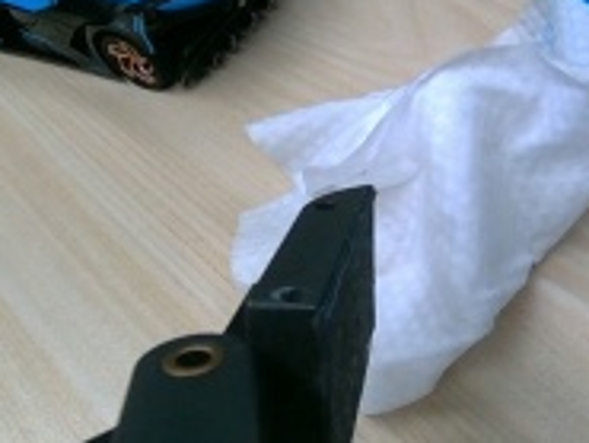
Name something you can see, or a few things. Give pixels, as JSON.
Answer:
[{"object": "crumpled white wipe", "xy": [485, 173]}]

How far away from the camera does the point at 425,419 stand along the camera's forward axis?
14.0 centimetres

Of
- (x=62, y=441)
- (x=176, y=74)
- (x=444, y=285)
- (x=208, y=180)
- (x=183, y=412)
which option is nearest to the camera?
(x=183, y=412)

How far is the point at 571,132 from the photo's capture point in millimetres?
117

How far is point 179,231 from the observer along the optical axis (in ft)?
0.621

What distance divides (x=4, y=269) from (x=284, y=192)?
0.075 metres

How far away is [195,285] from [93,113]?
0.080 m

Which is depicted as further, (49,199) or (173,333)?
(49,199)

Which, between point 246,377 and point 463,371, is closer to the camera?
point 246,377

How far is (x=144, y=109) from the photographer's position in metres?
0.224

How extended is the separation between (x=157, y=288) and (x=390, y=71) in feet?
0.293

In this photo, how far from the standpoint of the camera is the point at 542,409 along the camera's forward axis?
0.133m

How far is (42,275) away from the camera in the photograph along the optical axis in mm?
194

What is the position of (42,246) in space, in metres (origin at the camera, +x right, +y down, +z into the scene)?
(-0.064, 0.006, 0.200)

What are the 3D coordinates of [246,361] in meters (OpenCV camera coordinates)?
(-0.004, 0.013, 0.069)

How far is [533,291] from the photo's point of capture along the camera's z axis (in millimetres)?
148

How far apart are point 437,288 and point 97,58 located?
0.158 meters

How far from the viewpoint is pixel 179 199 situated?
0.197m
